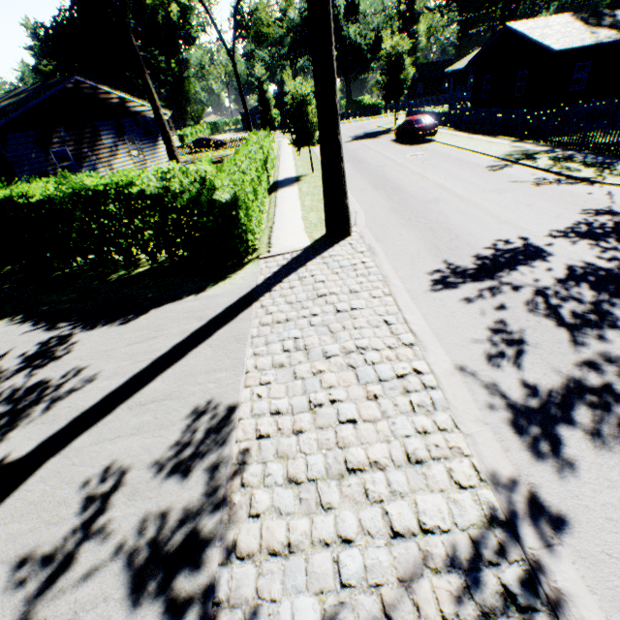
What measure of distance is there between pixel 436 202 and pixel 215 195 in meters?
8.35

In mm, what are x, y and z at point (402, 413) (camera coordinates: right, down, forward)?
(1350, 1505, 4523)

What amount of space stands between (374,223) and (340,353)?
22.6ft

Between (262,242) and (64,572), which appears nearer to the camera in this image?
(64,572)

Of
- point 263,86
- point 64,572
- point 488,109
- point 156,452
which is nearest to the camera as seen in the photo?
point 64,572

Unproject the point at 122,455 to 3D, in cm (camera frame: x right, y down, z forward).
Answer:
(-280, 218, 462)

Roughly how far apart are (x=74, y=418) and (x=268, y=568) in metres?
4.31

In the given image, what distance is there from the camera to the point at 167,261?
998 centimetres

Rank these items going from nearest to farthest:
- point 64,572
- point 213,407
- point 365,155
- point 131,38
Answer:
point 64,572, point 213,407, point 131,38, point 365,155

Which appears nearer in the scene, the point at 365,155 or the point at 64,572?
the point at 64,572

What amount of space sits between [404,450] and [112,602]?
3.58 meters

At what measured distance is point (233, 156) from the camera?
48.2ft

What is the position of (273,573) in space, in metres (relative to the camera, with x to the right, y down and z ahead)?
(-0.38, 2.73, 3.20)

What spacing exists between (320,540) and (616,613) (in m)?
2.63

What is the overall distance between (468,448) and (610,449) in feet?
5.37

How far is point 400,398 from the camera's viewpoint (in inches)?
187

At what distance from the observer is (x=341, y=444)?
4238 mm

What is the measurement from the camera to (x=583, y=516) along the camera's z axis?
326cm

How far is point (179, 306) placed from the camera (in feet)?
26.5

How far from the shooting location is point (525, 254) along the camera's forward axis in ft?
26.0

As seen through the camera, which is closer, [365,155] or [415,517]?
[415,517]

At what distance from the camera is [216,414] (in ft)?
16.5

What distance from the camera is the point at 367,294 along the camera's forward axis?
7.31 m
